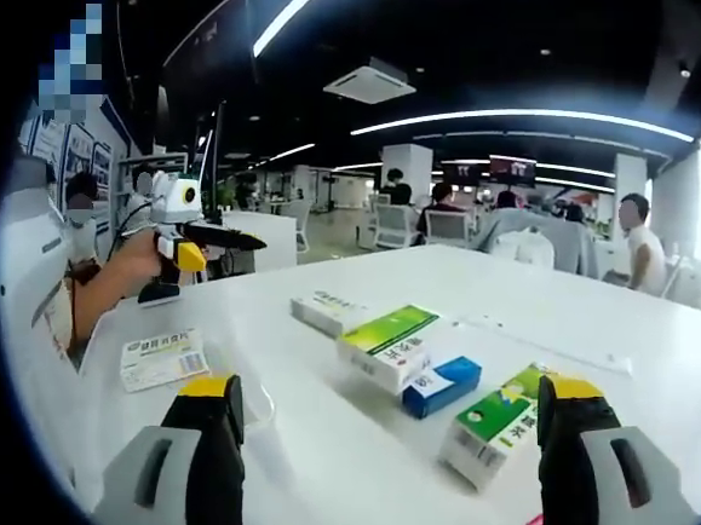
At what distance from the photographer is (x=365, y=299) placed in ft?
1.561

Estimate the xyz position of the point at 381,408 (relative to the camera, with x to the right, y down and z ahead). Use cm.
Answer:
(2.6, 13.7, 21.3)

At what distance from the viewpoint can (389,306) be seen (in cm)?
44.6

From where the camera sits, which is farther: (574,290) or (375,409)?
(574,290)

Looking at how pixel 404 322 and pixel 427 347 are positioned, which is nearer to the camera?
pixel 427 347

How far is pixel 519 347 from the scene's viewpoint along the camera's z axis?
0.287 m

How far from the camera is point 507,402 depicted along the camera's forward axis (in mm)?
141

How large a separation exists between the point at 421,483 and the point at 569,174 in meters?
5.772

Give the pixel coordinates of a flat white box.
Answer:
(162,361)

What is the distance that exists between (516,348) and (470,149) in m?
5.125

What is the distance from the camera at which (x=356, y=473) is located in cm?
14.2

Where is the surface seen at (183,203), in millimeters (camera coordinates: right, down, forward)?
(-249, -85, 314)

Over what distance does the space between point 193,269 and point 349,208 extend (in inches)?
188.03

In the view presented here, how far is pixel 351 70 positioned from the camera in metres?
2.472

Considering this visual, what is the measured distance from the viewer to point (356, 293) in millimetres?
509

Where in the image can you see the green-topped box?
(389, 345)

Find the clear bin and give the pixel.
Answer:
(263, 409)

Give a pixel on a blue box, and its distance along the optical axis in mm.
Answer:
(442, 386), 200 mm

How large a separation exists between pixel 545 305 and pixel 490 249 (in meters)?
0.612

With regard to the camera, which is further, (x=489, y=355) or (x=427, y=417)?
(x=489, y=355)

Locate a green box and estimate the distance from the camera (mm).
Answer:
(495, 423), 124 mm

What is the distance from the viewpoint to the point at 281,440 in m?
0.171
